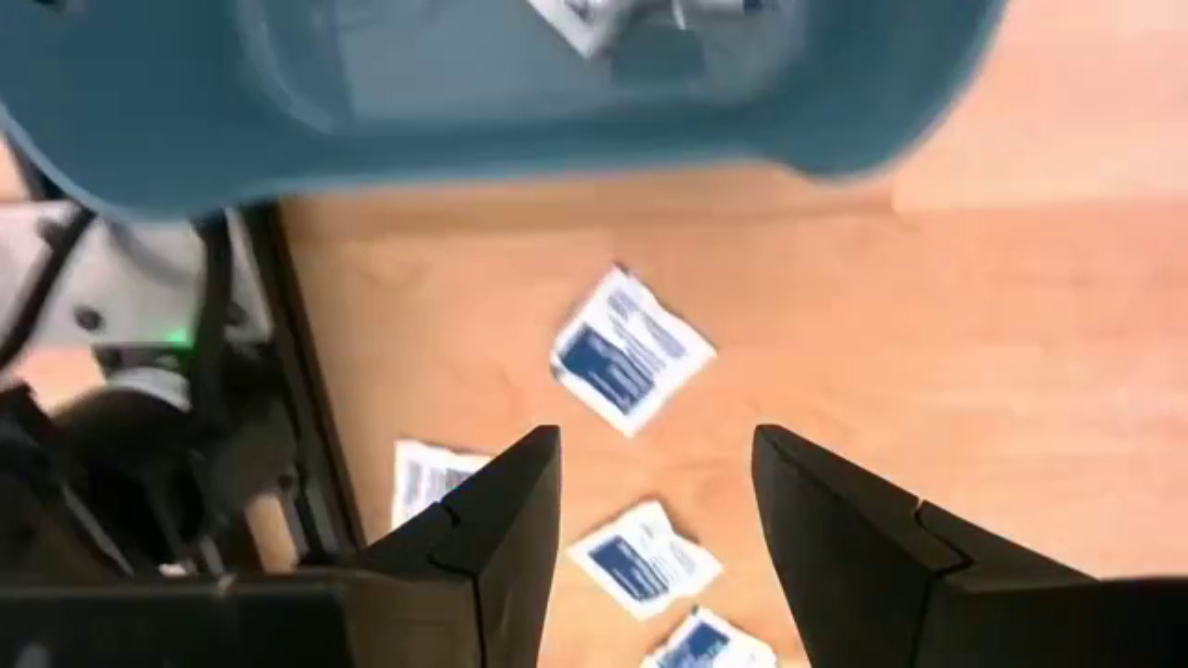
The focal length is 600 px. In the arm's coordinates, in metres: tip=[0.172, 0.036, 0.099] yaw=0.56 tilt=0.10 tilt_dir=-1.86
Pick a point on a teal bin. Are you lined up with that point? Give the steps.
Teal bin: at (502, 84)
Going straight down, the gripper lands at: (652, 269)
Error right in the picture ≈ -0.049 m
Error up in the picture ≈ 0.060 m
Picture right, in the arm's axes = (cos(yaw), sin(yaw)) = (cos(0.56), sin(0.56)) = (0.847, 0.531)
Picture up, in the arm's axes = (-sin(yaw), cos(yaw)) = (-0.531, 0.847)
Move = error right · picture right + error up · picture up = -0.049 · (0.847, 0.531) + 0.060 · (-0.531, 0.847) = (-0.073, 0.025) m
New position = tip + move = (0.172, 0.036) + (-0.073, 0.025) = (0.099, 0.061) m
Distance to move = √((-0.073)² + 0.025²) = 0.077 m
Lined up (within 0.02 m)? 0.077 ≥ 0.02, so no
